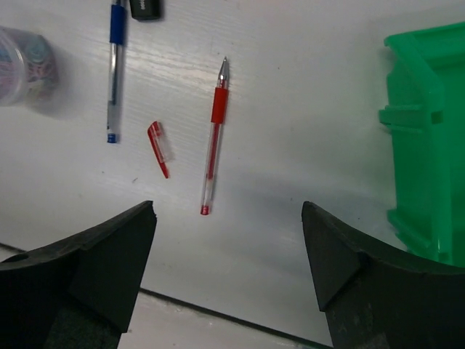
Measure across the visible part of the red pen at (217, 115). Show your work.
True size ≈ 13.8 cm
Edge pixels: (204, 215), (226, 58)
Size in the image = √((226 - 204)² + (215 - 58)²) = 159 px
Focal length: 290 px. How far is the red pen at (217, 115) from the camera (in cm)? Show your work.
Depth = focal length · true size / size in the image = 290 · 13.8 / 159 = 25.2 cm
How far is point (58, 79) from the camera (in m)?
0.250
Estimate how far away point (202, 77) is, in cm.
24.1
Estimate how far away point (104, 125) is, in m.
0.256
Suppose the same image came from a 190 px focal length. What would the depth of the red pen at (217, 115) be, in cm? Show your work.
Depth = focal length · true size / size in the image = 190 · 13.8 / 159 = 16.5 cm
